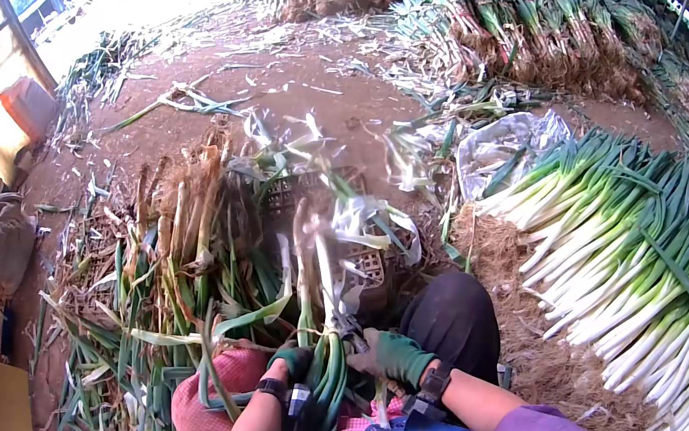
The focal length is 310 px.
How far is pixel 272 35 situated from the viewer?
1868 mm

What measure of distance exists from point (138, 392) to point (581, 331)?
1.27 m

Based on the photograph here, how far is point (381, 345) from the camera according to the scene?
47.2 centimetres

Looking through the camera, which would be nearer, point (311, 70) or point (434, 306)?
point (434, 306)

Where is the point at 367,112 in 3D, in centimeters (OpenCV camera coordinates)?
(10.4, -47.4, 137.4)

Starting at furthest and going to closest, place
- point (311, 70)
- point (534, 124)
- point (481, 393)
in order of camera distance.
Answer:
point (311, 70)
point (534, 124)
point (481, 393)

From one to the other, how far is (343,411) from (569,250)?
772 millimetres

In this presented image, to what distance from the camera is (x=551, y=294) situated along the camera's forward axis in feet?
2.35

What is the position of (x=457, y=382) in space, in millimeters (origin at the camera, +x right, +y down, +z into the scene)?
(165, 239, 379)

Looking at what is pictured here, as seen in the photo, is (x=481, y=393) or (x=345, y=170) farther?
(x=345, y=170)

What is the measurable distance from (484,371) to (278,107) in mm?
1357

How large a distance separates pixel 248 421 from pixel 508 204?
0.97 metres

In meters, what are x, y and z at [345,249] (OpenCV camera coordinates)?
(0.002, 0.086, 0.779)

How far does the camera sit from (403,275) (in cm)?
97.9

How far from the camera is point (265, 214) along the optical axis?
0.89 m

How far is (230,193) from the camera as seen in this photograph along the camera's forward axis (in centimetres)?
82.1

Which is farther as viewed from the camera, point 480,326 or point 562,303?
point 562,303

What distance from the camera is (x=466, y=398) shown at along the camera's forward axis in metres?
0.36

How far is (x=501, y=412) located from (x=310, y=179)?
75.4 cm

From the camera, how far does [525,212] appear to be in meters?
0.86

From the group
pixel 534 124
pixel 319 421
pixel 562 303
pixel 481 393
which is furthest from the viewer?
pixel 534 124

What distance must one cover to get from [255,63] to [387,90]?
0.85 metres

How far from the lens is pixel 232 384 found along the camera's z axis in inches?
18.91
